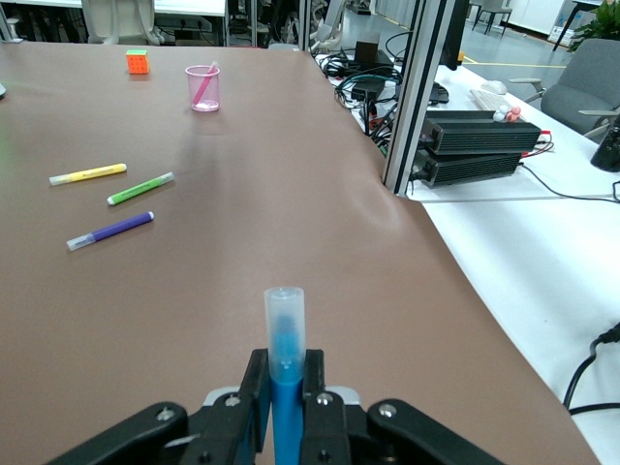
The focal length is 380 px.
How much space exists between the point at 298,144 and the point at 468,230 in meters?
0.439

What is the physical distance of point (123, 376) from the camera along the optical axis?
409mm

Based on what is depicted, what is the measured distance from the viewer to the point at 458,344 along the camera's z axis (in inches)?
18.83

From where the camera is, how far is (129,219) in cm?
62.7

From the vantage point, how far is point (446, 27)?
588mm

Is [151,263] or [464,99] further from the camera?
[464,99]

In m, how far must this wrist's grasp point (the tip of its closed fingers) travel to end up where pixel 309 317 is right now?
0.335

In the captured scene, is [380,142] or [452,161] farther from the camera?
[380,142]

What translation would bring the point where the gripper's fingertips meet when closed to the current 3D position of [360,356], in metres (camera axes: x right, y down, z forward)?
(0.070, 0.089, 0.289)

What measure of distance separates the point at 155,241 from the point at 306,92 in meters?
0.823

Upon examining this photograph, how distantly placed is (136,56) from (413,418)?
140.8 centimetres

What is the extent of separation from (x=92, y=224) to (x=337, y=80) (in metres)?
1.024

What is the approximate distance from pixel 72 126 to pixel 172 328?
697 mm

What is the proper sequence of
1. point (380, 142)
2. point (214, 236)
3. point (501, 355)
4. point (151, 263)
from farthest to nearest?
point (380, 142) > point (214, 236) > point (151, 263) > point (501, 355)

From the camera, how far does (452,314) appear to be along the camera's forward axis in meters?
0.518

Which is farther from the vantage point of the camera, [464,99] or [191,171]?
[464,99]

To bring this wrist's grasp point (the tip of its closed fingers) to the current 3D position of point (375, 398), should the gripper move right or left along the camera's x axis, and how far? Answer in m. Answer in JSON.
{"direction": "right", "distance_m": 0.081}

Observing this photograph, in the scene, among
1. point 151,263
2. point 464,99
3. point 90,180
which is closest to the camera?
point 151,263

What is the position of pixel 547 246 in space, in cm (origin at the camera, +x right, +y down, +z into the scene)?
(42.1, 2.2, 66.5)

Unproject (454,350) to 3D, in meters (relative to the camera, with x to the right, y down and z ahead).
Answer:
(0.180, 0.147, 0.471)

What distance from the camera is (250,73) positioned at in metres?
1.342

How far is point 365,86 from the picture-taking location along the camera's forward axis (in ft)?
3.973

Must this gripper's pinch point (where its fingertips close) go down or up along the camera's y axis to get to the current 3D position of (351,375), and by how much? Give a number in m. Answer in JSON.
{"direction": "down", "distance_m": 0.104}

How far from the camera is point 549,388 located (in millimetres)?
437

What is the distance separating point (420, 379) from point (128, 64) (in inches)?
50.87

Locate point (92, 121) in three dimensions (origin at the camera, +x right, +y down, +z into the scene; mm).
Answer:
(-543, -278, 918)

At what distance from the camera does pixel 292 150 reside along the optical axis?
2.879 feet
